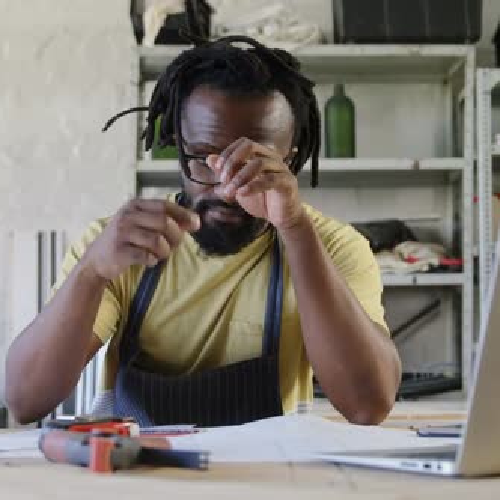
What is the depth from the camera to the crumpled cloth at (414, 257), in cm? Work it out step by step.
Edges: (375, 258), (446, 253)
True span parallel to the image plane ≈ 21.9 cm
Apparent span = sqrt((446 - 375)^2 + (258 - 253)^2) = 71 px
Focal length ≈ 870 px
Depth = focal length * true span / apparent span = 870 * 21.9 / 71 = 268.4 cm
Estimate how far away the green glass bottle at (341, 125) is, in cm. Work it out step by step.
Edges: (340, 83), (340, 157)
True span parallel to the image plane ≈ 24.3 cm
Apparent span = 157 - 83 = 74 px
Depth = focal length * true span / apparent span = 870 * 24.3 / 74 = 285.7 cm
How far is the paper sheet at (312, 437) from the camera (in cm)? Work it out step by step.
Edges: (168, 439), (457, 439)
True span parallel to the image plane ≈ 28.4 cm
Apparent span = 457 - 168 = 289 px
Depth = focal length * true span / apparent span = 870 * 28.4 / 289 = 85.5 cm
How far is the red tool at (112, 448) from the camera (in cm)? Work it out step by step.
Edges: (40, 450), (205, 451)
True span parallel to the image plane ≈ 13.4 cm
Apparent span = sqrt((205 - 40)^2 + (451 - 450)^2) = 165 px
Depth = focal length * true span / apparent span = 870 * 13.4 / 165 = 70.7 cm
